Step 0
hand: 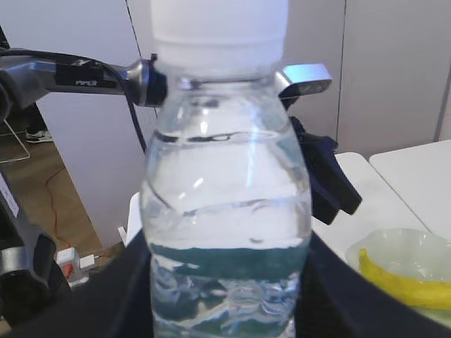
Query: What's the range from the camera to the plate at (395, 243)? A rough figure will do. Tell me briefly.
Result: I'd estimate 591 millimeters.
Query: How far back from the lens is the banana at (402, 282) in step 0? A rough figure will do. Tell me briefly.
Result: 520 millimeters, roughly.
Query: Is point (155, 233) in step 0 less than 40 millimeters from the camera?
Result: no
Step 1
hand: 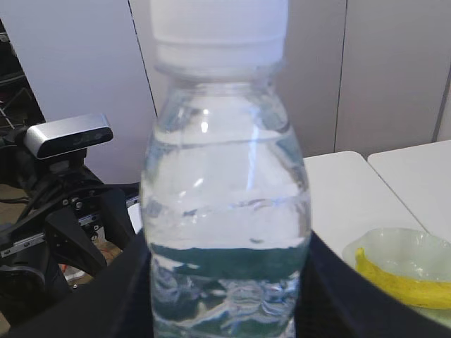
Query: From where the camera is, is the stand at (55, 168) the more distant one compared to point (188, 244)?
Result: yes
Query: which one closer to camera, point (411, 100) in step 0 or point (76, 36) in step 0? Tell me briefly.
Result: The closer one is point (76, 36) in step 0.
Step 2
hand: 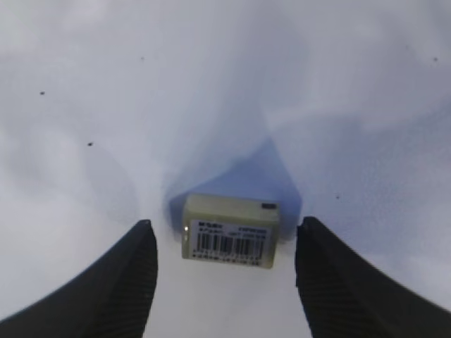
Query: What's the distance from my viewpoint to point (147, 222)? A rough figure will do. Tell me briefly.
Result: Depth: 112 millimeters.
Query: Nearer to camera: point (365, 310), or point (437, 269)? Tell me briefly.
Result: Point (365, 310) is closer.
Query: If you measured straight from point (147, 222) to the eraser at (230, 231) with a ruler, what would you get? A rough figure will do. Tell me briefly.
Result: Just about 27 millimeters.
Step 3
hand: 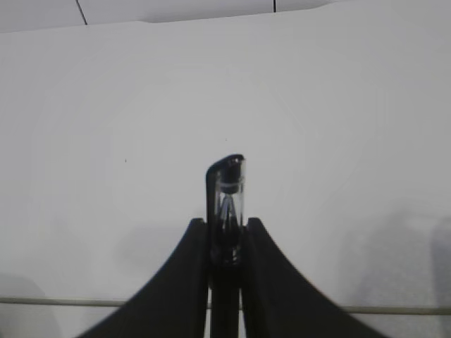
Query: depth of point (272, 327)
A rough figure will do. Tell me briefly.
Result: Around 61 millimeters.
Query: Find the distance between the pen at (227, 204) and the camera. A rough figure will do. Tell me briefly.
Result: I'd estimate 105 millimeters.
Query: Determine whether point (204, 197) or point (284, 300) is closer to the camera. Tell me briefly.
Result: Point (284, 300), by the look of it.
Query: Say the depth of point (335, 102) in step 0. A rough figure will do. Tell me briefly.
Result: 1268 millimeters.
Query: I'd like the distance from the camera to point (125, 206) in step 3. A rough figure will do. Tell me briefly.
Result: Point (125, 206) in step 3 sits about 353 millimeters away.
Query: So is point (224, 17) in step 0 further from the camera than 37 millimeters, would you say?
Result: yes
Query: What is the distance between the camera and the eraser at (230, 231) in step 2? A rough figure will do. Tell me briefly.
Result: I'd estimate 116 millimeters.
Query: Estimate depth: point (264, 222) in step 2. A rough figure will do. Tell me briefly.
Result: Roughly 113 millimeters from the viewpoint.
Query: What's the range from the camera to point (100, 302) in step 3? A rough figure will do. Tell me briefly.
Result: Around 280 millimeters.
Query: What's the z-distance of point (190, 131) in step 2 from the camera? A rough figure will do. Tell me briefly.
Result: 114 millimeters, roughly.
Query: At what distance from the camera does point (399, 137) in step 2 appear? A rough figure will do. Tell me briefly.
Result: It's about 108 millimeters away.
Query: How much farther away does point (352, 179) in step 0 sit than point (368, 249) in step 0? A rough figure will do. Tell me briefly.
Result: My estimate is 229 millimeters.
